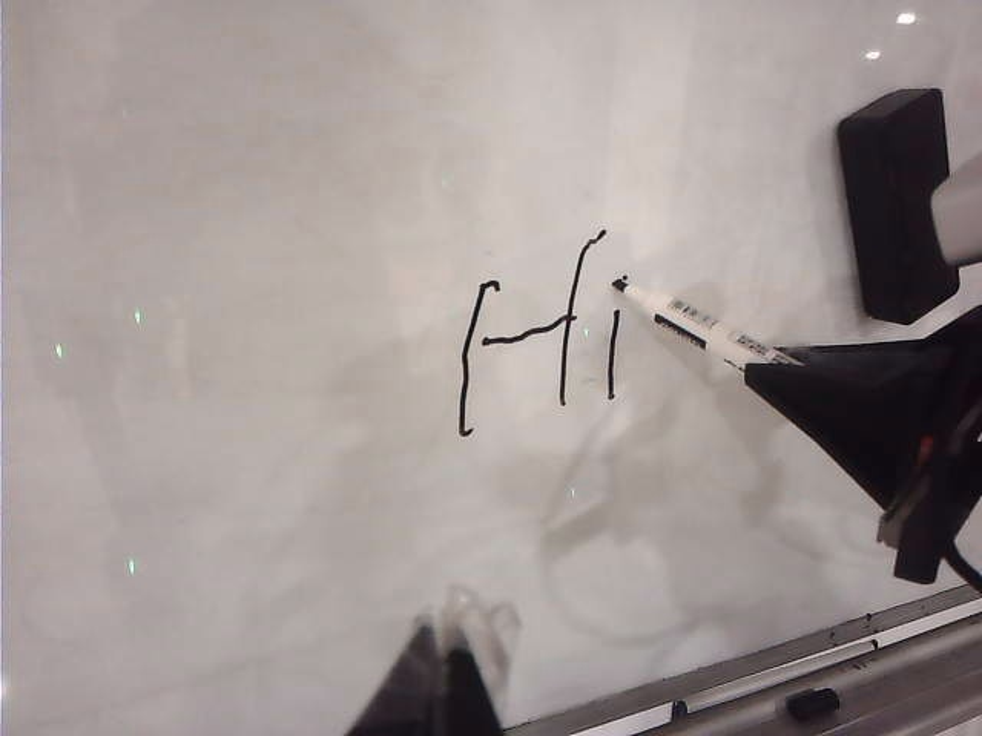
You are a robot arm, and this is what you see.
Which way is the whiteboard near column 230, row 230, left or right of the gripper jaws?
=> left
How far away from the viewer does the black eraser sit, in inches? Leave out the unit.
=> 14.7
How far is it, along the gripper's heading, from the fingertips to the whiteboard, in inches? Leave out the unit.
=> 7.7
